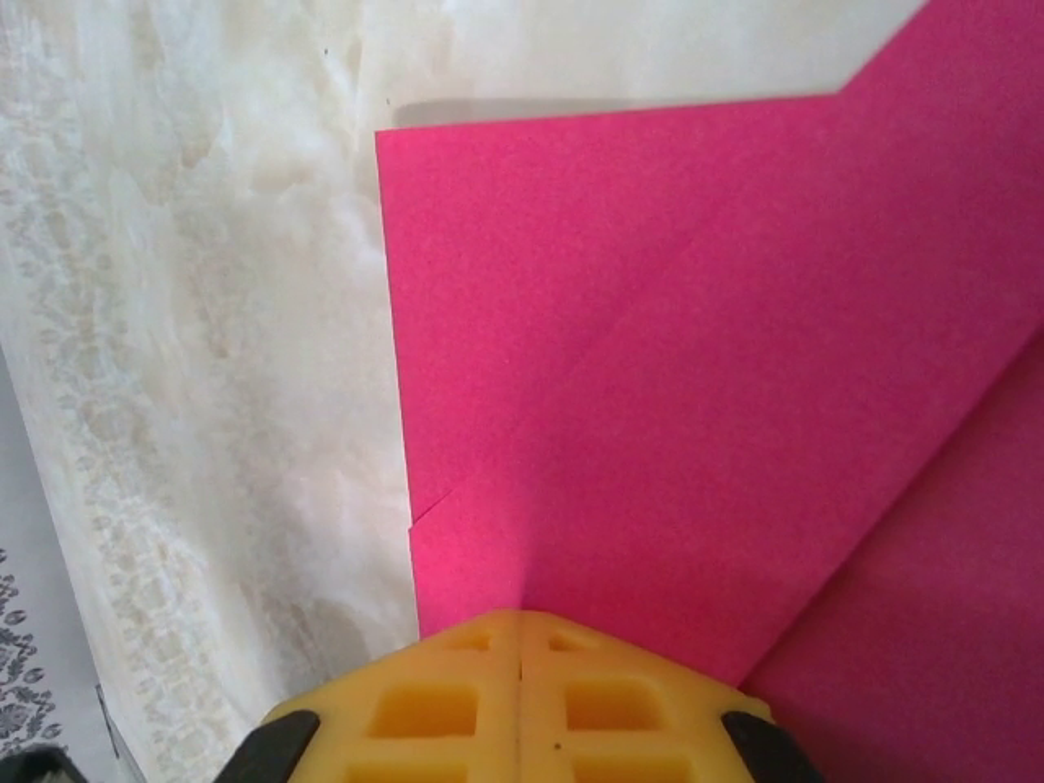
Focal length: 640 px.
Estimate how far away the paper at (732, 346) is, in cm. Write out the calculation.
Real span: about 5.8 cm
Edge pixels: (712, 108), (762, 688)
Apparent span = sqrt((762 - 712)^2 + (688 - 108)^2) = 582 px
Distance = focal length * real span / apparent span = 640 * 5.8 / 582 = 6.4 cm
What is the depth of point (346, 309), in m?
0.11
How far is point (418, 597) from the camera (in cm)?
11.1
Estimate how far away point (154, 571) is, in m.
0.28
